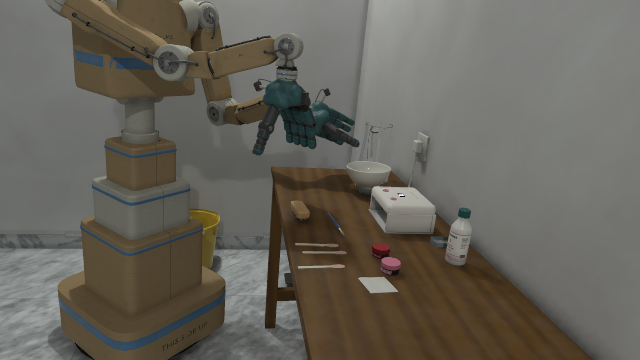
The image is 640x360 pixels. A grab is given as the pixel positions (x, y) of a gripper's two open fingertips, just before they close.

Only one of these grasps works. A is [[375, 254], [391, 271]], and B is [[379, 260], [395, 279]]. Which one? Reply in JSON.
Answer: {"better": "B", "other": "finger_hits_object"}

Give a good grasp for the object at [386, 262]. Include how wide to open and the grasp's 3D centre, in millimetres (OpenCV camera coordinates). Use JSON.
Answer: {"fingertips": [[375, 266], [404, 272]], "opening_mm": 64, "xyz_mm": [157, 201, 998]}

